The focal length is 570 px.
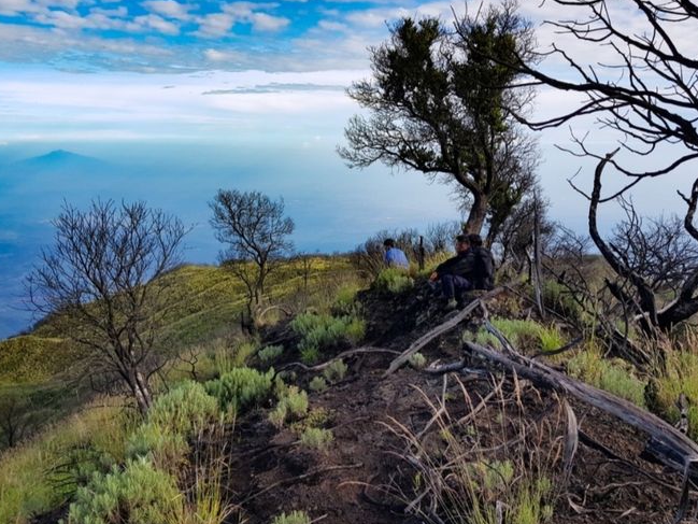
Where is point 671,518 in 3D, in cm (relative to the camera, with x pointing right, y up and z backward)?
(161, -128, -288)

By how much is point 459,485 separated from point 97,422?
9507 mm

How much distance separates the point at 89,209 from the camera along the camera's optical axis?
14.8 metres

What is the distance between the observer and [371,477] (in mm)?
3885

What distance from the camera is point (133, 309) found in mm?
12077

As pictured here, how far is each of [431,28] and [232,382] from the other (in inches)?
635

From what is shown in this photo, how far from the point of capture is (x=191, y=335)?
32.7m

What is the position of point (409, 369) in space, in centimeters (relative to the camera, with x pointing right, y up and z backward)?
(63, -113, -601)

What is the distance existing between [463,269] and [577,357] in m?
4.06

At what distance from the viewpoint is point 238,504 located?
3913 mm

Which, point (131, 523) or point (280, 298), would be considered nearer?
point (131, 523)

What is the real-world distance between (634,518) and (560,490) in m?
0.36

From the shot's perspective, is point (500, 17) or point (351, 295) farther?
point (500, 17)

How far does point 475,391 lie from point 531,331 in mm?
1916

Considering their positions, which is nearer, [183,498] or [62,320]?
[183,498]

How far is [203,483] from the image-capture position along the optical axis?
3675 mm

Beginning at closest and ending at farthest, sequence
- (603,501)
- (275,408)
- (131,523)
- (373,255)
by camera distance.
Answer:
(603,501), (131,523), (275,408), (373,255)

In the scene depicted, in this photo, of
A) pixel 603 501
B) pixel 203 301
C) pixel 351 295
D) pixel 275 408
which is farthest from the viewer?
pixel 203 301

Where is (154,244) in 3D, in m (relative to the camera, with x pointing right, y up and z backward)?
(-4.71, 0.42, -13.81)

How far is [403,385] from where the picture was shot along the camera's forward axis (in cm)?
543

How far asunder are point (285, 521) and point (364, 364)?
12.0 feet

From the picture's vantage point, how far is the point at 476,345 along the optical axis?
407 centimetres

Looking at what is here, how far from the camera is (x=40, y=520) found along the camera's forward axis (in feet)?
17.3
